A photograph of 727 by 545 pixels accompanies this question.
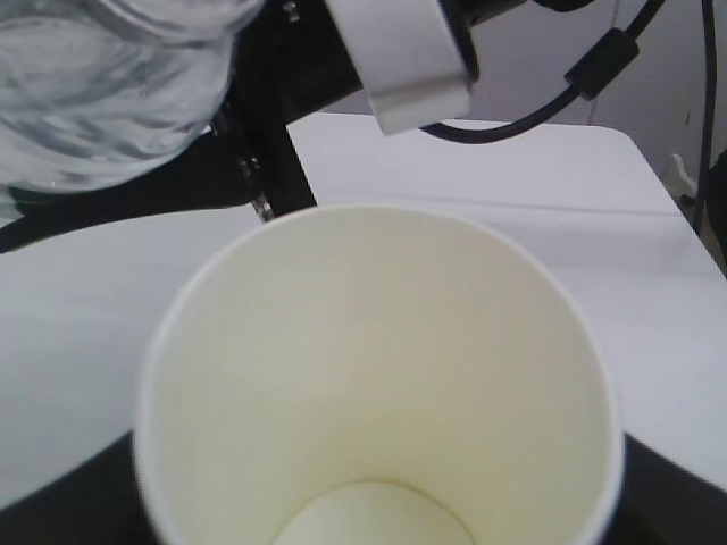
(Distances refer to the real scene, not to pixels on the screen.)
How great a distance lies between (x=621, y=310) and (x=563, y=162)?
0.211 meters

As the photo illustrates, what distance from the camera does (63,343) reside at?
0.290 metres

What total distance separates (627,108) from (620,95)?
0.053 metres

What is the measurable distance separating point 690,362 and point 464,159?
0.873 ft

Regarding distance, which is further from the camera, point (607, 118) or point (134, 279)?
point (607, 118)

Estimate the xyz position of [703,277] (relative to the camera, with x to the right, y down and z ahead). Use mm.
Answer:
(208, 14, 346)

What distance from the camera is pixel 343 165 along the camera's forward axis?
483mm

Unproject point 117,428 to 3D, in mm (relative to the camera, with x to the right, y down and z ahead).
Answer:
(-107, 76, 245)

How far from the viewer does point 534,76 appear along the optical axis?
1369mm

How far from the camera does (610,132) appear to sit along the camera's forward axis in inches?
22.07

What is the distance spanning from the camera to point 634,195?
1.442 ft

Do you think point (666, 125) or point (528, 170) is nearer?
point (528, 170)

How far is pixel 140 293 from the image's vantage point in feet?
1.072

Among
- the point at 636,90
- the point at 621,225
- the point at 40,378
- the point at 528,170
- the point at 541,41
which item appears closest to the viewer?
the point at 40,378

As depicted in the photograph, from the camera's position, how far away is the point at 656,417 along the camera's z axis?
25.2 cm

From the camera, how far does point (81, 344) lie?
29.0 centimetres

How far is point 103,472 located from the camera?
70 mm

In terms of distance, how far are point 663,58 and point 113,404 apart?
1659mm

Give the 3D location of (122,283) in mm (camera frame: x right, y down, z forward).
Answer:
(-144, 17, 335)

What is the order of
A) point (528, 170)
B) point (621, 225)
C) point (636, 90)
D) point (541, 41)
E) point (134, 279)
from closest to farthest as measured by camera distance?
point (134, 279) → point (621, 225) → point (528, 170) → point (541, 41) → point (636, 90)

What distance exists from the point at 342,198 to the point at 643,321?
0.223 meters

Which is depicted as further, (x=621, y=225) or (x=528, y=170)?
(x=528, y=170)

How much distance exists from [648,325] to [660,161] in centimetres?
164.1
